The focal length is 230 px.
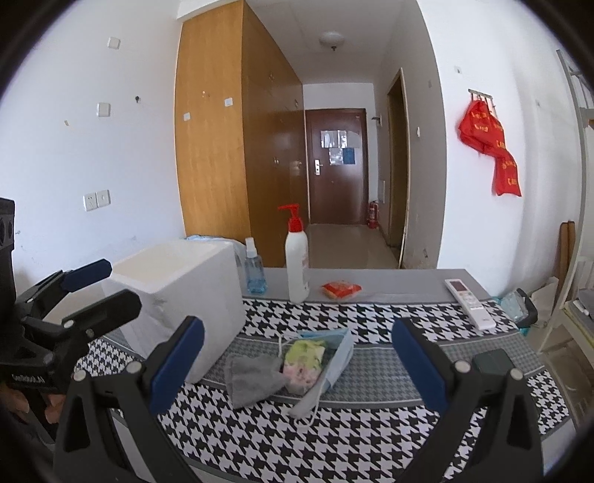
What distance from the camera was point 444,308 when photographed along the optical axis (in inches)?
15.55

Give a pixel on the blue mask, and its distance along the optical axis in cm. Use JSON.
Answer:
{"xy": [340, 356], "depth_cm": 28.0}

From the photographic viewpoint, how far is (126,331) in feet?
0.93

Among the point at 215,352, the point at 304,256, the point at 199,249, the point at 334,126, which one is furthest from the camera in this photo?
the point at 334,126

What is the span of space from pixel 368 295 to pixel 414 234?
157.8cm

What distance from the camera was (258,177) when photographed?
5.413 feet

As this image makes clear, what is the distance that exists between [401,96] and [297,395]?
2.82 meters

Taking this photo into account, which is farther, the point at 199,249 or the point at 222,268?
the point at 199,249

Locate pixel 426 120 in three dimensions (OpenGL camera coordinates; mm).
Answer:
(926, 949, -1241)

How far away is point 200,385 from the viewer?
10.55 inches

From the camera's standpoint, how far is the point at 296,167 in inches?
115.54

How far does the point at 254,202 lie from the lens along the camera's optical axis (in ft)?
5.29

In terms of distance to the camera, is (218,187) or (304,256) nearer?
(304,256)

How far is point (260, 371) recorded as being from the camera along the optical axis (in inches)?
10.85

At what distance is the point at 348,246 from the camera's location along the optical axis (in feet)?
9.60

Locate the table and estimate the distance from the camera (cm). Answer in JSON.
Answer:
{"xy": [371, 438], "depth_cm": 18.5}

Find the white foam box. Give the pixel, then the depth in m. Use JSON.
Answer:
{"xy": [178, 290], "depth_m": 0.242}

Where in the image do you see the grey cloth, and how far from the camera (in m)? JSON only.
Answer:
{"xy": [252, 378], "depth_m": 0.261}

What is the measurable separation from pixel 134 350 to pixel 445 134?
1613 millimetres

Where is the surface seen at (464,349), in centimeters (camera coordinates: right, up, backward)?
(28.2, -16.3, -27.9)

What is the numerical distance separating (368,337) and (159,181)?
5.233ft
